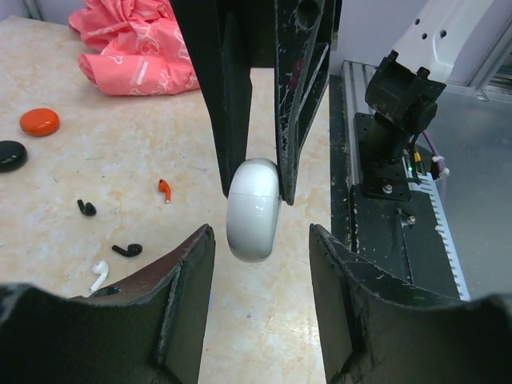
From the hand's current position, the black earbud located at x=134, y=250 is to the left.
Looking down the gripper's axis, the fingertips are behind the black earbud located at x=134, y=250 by 8.8 cm.
